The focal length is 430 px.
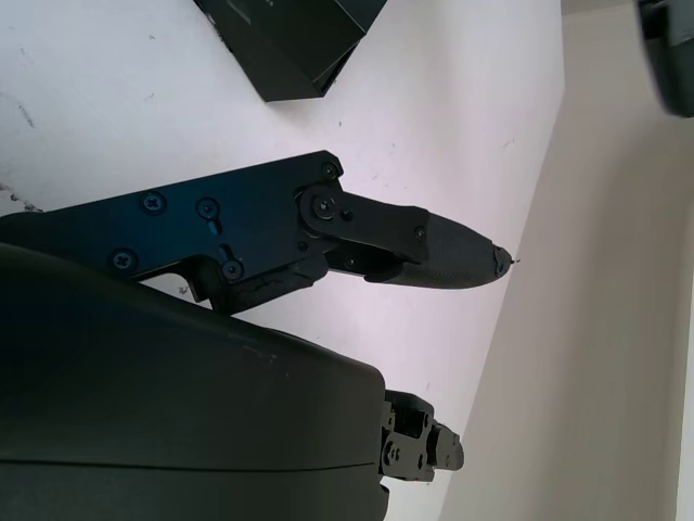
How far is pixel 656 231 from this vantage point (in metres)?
0.945

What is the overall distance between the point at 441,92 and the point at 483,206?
20.2cm

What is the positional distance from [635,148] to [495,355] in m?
0.642

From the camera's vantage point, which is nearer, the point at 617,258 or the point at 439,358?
the point at 439,358

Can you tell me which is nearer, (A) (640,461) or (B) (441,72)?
(B) (441,72)

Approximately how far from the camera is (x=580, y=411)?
800 millimetres

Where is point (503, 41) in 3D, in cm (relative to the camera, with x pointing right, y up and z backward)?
(18.7, 27.8, -53.6)

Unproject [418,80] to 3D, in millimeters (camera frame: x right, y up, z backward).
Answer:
(52, 151, -356)

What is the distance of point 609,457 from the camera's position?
75.9 centimetres

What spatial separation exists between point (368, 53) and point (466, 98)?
20.1cm

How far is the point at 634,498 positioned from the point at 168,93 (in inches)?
36.02

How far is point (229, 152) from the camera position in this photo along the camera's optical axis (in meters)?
0.207

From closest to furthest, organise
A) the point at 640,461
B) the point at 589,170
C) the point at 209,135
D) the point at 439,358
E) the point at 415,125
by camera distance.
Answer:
the point at 209,135, the point at 415,125, the point at 439,358, the point at 640,461, the point at 589,170

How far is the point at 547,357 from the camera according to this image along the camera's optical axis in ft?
2.766

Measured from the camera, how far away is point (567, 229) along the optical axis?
3.179 feet

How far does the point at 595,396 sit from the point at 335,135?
2.591ft

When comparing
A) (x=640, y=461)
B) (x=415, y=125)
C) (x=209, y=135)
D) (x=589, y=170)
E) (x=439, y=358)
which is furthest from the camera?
(x=589, y=170)

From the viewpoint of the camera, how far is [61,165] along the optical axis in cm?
14.9

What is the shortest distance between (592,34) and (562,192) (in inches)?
16.96

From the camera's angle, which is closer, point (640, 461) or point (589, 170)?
point (640, 461)

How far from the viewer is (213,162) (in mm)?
200

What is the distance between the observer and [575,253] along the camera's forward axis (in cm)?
94.5

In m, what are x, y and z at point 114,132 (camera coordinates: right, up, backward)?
(-0.093, 0.049, -0.162)
